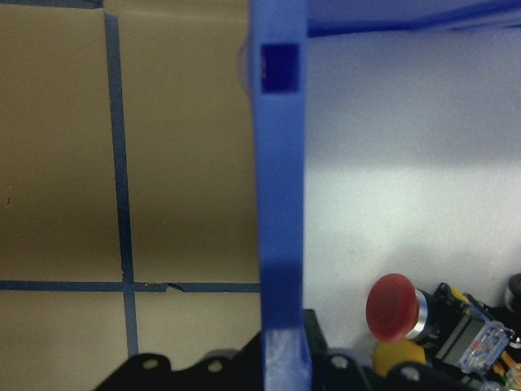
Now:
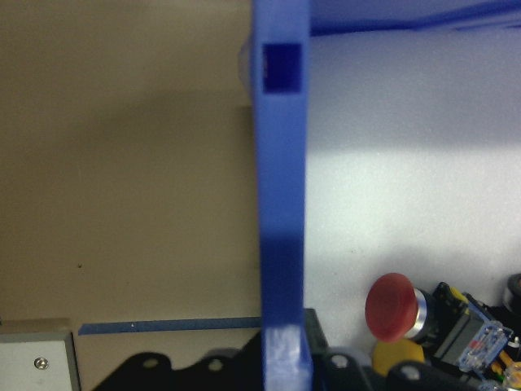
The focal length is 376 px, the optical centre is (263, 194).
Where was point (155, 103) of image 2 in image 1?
out of view
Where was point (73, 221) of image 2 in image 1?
out of view
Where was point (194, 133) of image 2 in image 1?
out of view
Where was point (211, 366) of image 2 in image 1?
on the gripper
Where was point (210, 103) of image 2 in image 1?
out of view
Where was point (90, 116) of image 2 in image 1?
out of view
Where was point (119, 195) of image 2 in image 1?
out of view
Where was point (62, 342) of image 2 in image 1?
out of view
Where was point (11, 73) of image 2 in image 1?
out of view
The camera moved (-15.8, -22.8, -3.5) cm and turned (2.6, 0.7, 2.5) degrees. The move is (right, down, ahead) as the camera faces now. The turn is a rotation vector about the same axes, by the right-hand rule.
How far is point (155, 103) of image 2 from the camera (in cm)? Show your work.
Match in image 1: out of view, so can't triangulate
Depth by eye ≈ 26.1 cm
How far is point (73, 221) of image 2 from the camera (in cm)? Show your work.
Match in image 1: out of view, so can't triangulate
Depth by eye ≈ 27.3 cm
